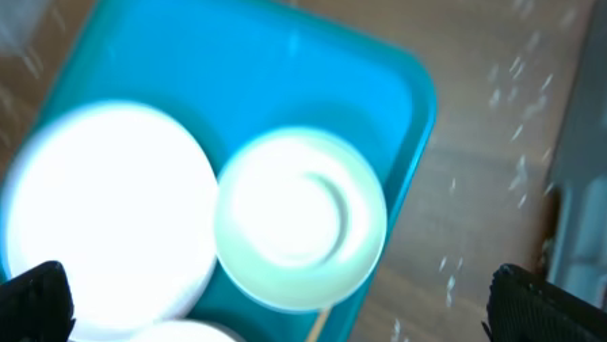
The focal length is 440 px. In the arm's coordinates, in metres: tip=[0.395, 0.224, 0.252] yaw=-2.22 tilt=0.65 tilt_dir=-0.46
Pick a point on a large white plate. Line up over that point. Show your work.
Large white plate: pixel (109, 194)
Where the gripper would land: (318, 243)
Gap right in the picture ≈ -0.178 m
Gap up in the picture ≈ 0.031 m
Picture right, in the arm's axes = (cos(yaw), sin(yaw)) = (cos(-2.22), sin(-2.22)) = (-0.605, -0.797)
Picture up, in the arm's axes = (-sin(yaw), cos(yaw)) = (0.797, -0.605)
Move = gap right * picture right + gap up * picture up = -0.178 * (-0.605, -0.797) + 0.031 * (0.797, -0.605) = (0.132, 0.123) m
New position = tip + move = (0.395, 0.224) + (0.132, 0.123) = (0.527, 0.347) m
Distance to move = sqrt(0.132^2 + 0.123^2) = 0.180 m
Lined up already (within 0.02 m)? 0.180 >= 0.02, so no
